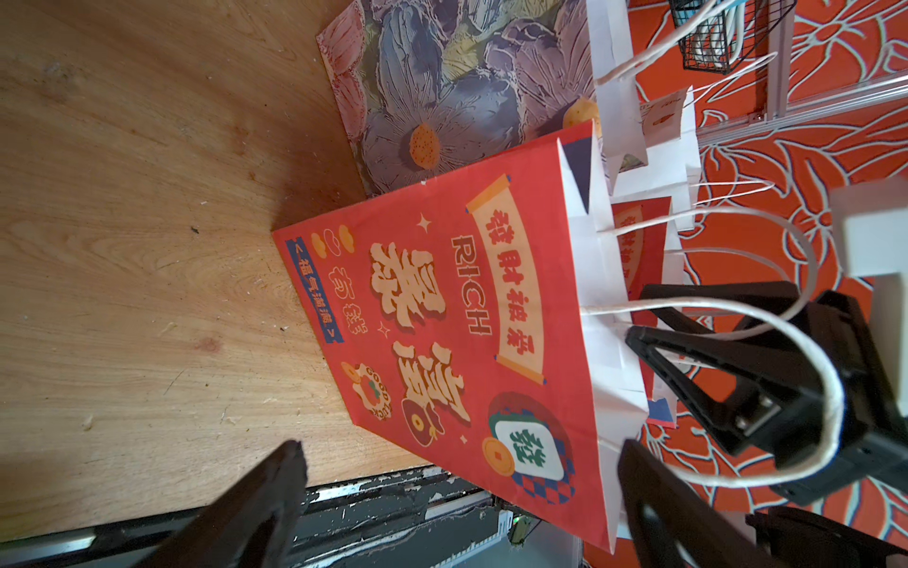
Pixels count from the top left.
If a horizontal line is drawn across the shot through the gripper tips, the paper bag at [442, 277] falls above it.
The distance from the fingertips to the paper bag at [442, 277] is 110 millimetres.
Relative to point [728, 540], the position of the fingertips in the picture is higher.
